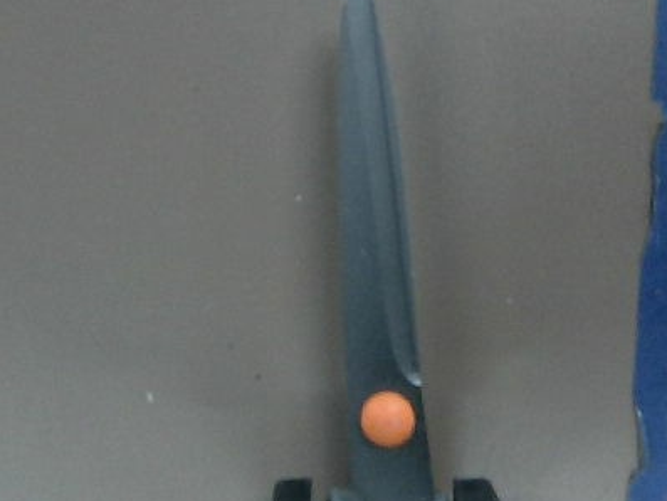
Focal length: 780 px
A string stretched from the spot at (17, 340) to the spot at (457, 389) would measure 9.3 cm.
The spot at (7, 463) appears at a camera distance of 16.5 cm.
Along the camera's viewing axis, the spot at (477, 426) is 16.6 cm out.
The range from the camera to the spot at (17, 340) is 16.2 cm.
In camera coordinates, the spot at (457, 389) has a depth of 16.5 cm.
